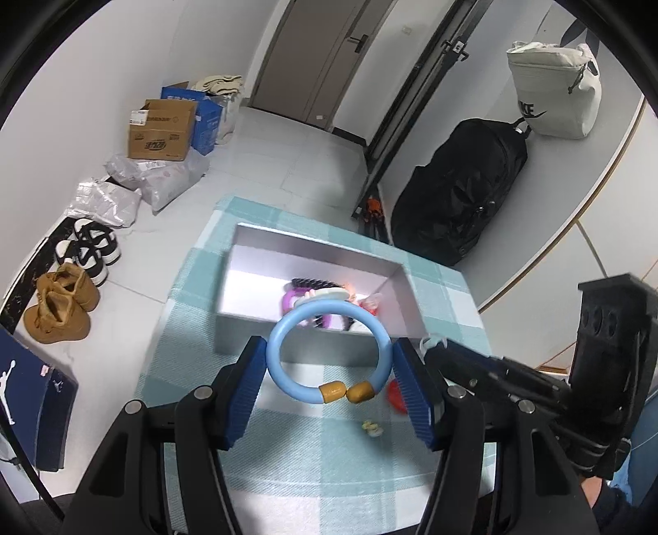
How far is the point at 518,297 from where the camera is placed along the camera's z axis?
0.492 meters

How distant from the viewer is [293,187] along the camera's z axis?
4.006 ft

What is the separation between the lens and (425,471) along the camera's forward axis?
18.1cm

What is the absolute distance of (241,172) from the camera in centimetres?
113.7

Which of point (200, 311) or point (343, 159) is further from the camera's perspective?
point (343, 159)

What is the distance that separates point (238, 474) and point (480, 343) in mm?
364

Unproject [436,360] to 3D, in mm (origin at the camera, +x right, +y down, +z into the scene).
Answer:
(69, 50, 146)

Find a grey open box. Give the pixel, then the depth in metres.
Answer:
(316, 251), 0.245 metres

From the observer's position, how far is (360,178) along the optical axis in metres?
1.635

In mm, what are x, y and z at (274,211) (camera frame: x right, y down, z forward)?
(-76, -97, 342)

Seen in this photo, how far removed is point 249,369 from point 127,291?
0.714 meters

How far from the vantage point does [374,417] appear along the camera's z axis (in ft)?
0.678

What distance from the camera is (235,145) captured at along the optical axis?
1303mm

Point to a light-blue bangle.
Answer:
[329, 354]

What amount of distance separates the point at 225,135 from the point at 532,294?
1.636 meters

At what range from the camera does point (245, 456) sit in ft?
0.478

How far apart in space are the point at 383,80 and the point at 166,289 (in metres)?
2.329

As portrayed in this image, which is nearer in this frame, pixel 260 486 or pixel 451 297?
pixel 260 486

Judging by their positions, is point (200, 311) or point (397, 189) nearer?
point (200, 311)
